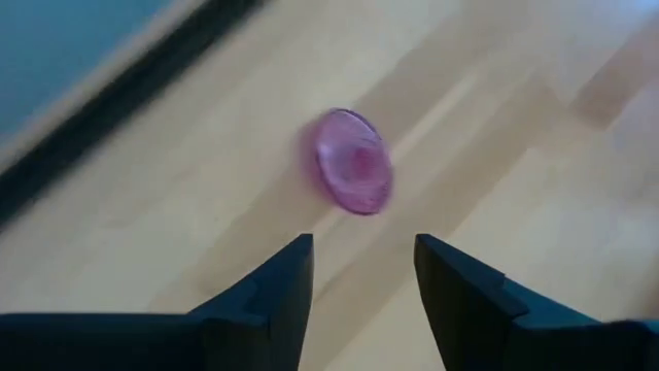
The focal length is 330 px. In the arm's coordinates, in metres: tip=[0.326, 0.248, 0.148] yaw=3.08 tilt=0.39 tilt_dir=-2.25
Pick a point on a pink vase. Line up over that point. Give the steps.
Pink vase: at (354, 162)
Where the gripper would land: (300, 208)
Offset right in the image ≈ 0.020 m
Offset up in the image ≈ 0.031 m
Image right, in the arm's axes = (cos(yaw), sin(yaw)) = (cos(3.08), sin(3.08)) = (-0.998, 0.062)
Image up, in the arm's axes = (-sin(yaw), cos(yaw)) = (-0.062, -0.998)
Move = offset right * image right + offset up * image up = 0.020 * (-0.998, 0.062) + 0.031 * (-0.062, -0.998) = (-0.022, -0.030) m
New position = tip + move = (0.326, 0.248) + (-0.022, -0.030) = (0.304, 0.218) m
Length of the move = sqrt((-0.022)^2 + (-0.030)^2) = 0.037 m
Lined up before the move (within 0.02 m)? 0.037 >= 0.02, so no
